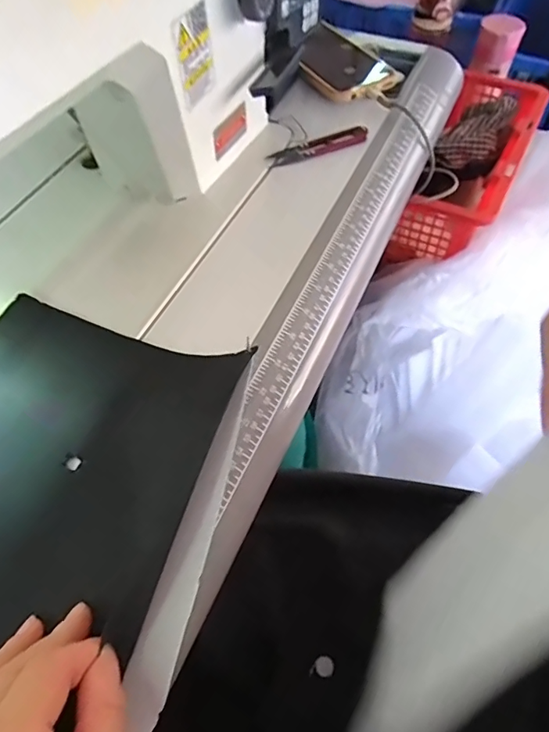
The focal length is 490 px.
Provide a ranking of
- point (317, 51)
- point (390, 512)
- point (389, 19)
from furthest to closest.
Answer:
point (389, 19) → point (317, 51) → point (390, 512)

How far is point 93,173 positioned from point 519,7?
1922 millimetres

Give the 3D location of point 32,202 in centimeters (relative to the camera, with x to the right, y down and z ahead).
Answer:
(-23.1, -15.6, 47.2)

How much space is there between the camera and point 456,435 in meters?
0.689

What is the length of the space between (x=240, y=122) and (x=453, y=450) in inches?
20.01

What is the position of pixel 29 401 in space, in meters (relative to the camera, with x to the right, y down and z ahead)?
(-0.161, 0.023, 0.325)

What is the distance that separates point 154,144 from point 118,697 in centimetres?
35.9

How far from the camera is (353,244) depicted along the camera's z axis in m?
0.413

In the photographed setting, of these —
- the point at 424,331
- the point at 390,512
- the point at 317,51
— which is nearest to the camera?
the point at 390,512

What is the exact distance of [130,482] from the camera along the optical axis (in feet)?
0.958

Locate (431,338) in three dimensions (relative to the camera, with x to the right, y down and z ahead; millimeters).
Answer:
(211, -37, 665)

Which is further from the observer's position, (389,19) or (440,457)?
(389,19)

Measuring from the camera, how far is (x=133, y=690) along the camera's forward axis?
0.747 ft

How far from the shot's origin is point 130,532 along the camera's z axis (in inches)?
10.97

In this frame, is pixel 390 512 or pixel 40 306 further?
pixel 390 512

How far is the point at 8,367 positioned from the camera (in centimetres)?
33.5

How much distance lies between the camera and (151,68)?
0.334m

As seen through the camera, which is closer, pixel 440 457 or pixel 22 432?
pixel 22 432

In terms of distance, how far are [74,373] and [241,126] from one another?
10.93 inches

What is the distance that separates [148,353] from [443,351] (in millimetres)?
468

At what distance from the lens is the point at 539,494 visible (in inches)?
7.40

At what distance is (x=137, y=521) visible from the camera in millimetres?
282

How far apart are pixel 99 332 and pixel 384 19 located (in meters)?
1.651
